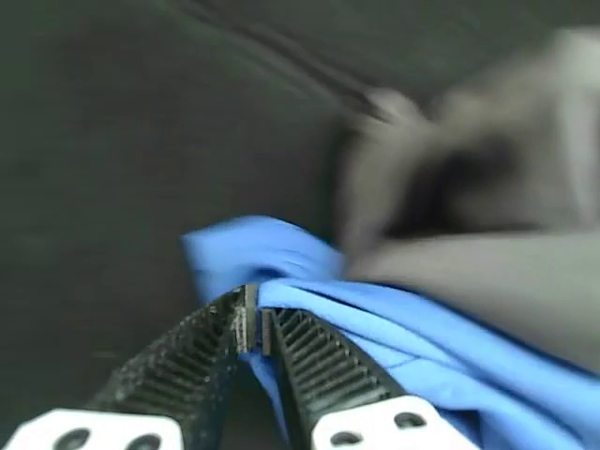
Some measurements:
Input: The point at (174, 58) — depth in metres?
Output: 0.188
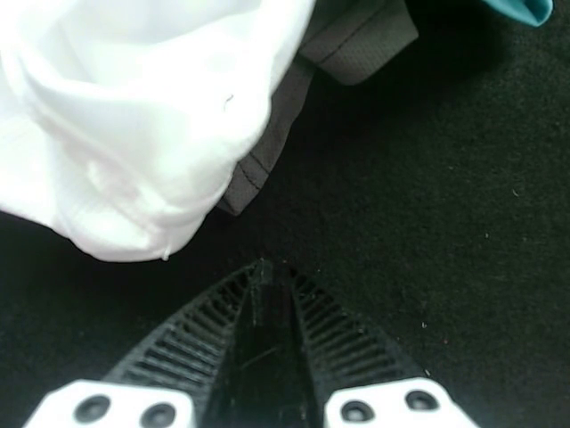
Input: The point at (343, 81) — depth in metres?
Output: 0.152
